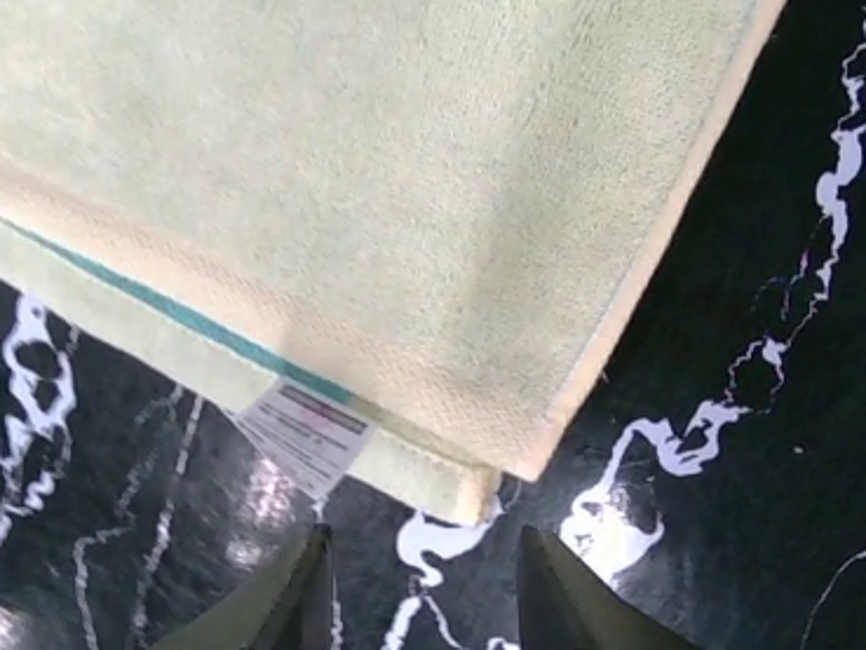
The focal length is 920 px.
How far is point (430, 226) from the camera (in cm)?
22.6
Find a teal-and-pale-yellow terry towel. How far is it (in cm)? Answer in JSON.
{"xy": [360, 125], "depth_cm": 22.5}
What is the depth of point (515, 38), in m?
0.210
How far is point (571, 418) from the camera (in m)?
0.227
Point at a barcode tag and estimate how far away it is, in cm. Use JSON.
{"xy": [301, 430], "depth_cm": 24.3}
